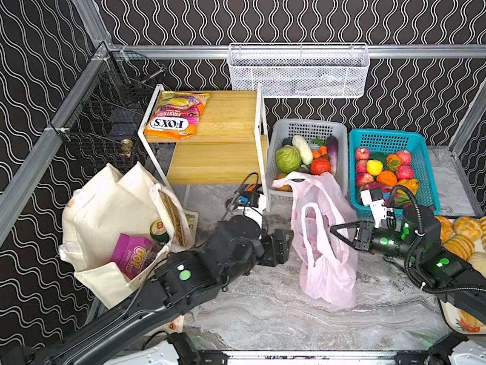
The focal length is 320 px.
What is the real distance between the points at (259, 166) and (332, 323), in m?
0.46
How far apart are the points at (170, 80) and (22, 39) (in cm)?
43.4
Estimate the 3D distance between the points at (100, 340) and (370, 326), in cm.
63.6
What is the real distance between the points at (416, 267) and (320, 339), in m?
0.35
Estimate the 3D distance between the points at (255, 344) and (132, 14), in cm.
94.8
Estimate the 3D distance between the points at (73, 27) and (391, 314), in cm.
112.0
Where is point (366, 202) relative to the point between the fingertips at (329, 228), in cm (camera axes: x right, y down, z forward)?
7.9, -6.0, -2.5
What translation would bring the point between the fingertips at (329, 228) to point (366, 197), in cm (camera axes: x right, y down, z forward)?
7.9, -7.2, -2.7
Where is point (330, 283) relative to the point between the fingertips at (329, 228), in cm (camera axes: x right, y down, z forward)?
-0.4, 11.8, -3.7
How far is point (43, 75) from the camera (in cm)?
71.7
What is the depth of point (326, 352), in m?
0.79
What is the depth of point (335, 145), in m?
1.15
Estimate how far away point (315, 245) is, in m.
0.63
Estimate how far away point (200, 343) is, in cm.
80.0
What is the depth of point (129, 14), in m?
0.89
